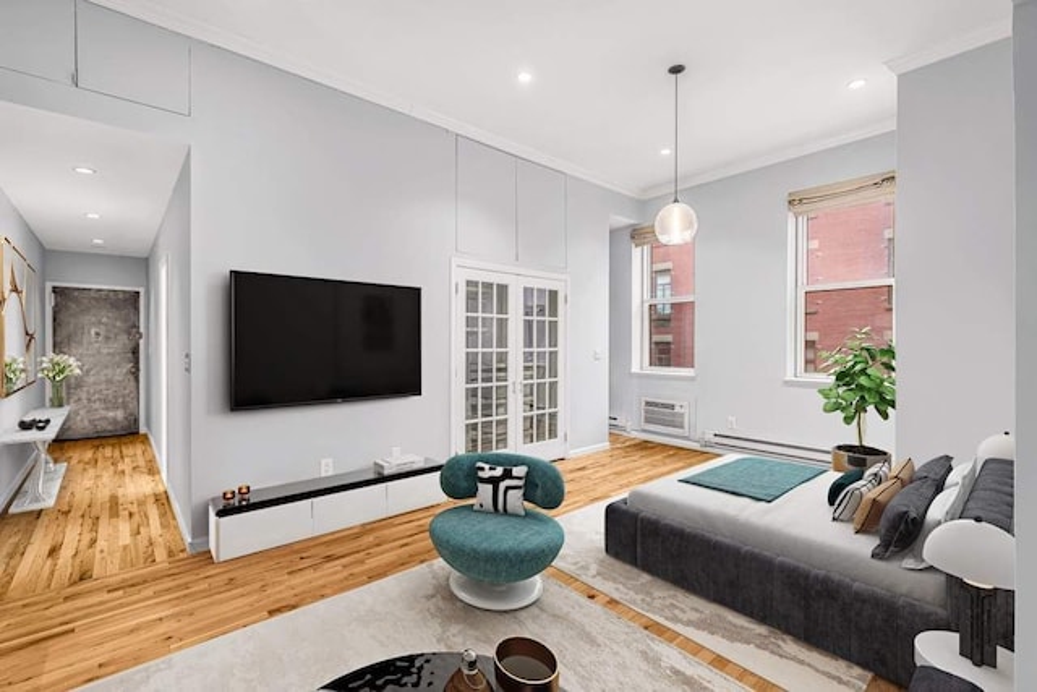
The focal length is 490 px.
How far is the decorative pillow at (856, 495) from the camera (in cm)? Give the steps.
Edge pixels: (885, 462), (834, 521)
Actual size ≈ 37.4 cm
Apparent size = sqrt((885 - 834)^2 + (521 - 462)^2) = 78 px
Depth = focal length * actual size / apparent size = 490 * 37.4 / 78 = 234.9 cm
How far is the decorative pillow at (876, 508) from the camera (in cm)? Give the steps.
Edge pixels: (892, 478), (856, 533)
Actual size ≈ 29.8 cm
Apparent size = sqrt((892 - 856)^2 + (533 - 478)^2) = 66 px
Depth = focal length * actual size / apparent size = 490 * 29.8 / 66 = 221.2 cm
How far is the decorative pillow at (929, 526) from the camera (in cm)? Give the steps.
Edge pixels: (955, 486), (912, 570)
Actual size ≈ 38.9 cm
Apparent size = sqrt((955 - 912)^2 + (570 - 486)^2) = 94 px
Depth = focal length * actual size / apparent size = 490 * 38.9 / 94 = 202.8 cm
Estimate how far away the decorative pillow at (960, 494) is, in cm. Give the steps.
Edge pixels: (978, 459), (949, 521)
Actual size ≈ 27.9 cm
Apparent size = sqrt((978 - 949)^2 + (521 - 459)^2) = 68 px
Depth = focal length * actual size / apparent size = 490 * 27.9 / 68 = 201.0 cm
